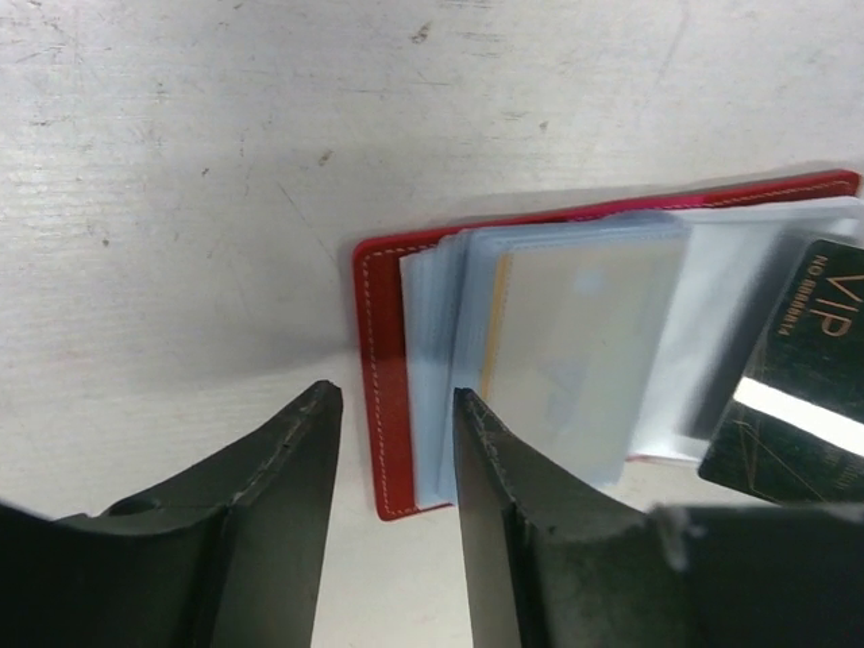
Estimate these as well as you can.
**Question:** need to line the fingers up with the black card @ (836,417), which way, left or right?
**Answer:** right

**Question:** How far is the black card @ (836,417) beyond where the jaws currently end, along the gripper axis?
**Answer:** 1.1 centimeters

